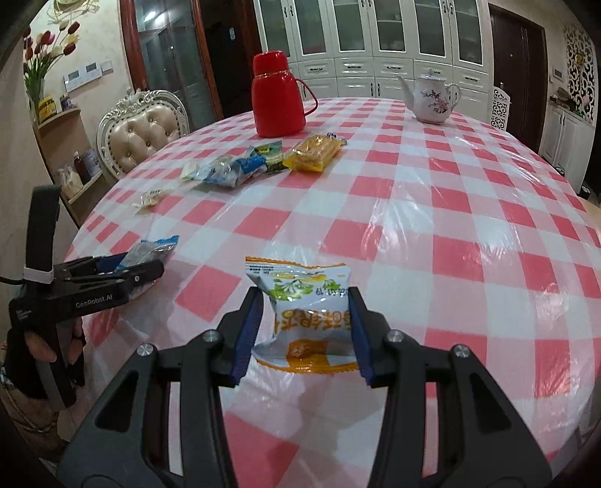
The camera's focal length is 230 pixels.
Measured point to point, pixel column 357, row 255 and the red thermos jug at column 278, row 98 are 44.6 centimetres apart.
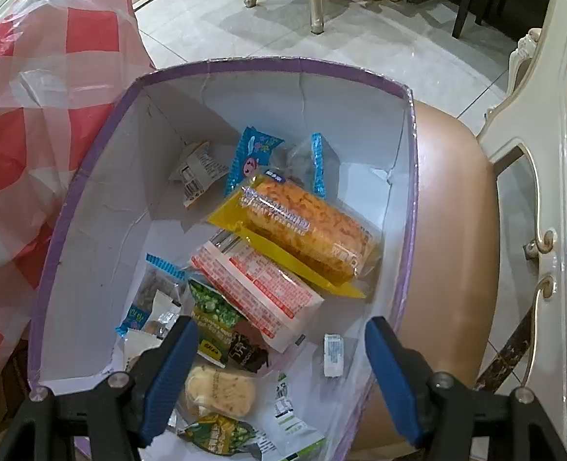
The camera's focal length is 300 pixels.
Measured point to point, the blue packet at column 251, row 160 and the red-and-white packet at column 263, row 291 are 11.7 centimetres apart.
